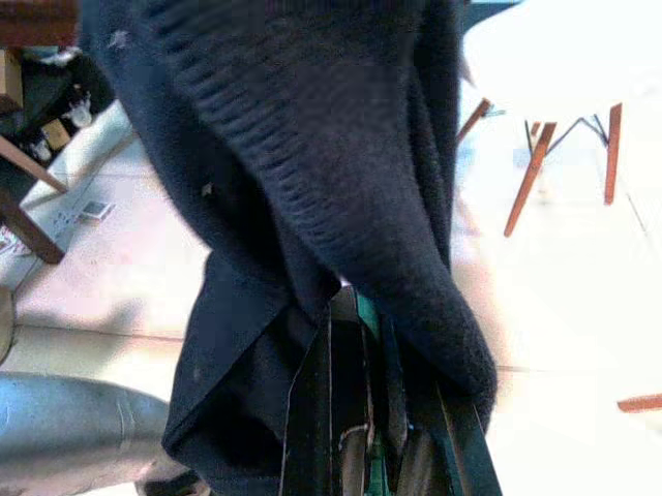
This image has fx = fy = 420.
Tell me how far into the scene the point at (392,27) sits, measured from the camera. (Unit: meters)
The depth is 0.065m.

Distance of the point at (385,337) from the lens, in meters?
Looks like 0.071m.

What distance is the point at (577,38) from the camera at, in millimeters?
Looks like 894mm.

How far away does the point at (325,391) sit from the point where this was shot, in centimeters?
The point at (325,391) sits about 6.5cm away.

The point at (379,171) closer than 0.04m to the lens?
no

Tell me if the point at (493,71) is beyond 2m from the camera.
no

